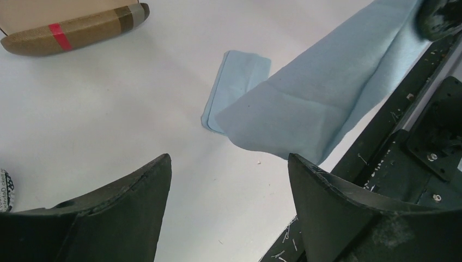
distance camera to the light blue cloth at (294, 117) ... 0.137 metres
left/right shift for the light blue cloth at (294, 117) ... right: 0.038 metres
